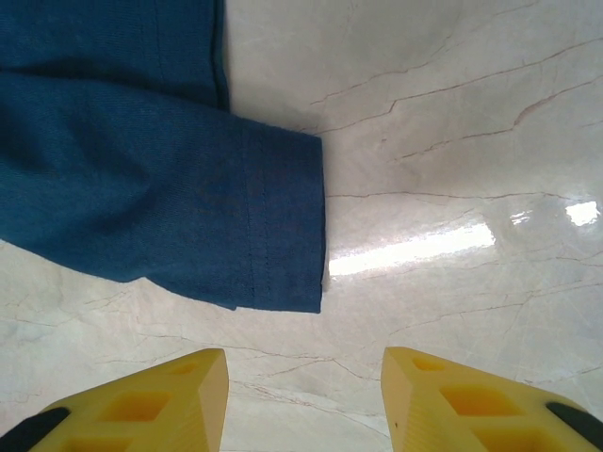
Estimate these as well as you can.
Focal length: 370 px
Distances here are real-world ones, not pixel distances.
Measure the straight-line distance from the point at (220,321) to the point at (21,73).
about 4.9 in
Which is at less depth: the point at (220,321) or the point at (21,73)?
the point at (21,73)
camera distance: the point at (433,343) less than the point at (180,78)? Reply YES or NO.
NO
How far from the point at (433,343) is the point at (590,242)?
about 2.6 in
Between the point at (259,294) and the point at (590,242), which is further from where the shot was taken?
the point at (259,294)
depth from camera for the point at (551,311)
about 5.0 in
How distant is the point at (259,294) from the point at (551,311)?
about 4.2 in
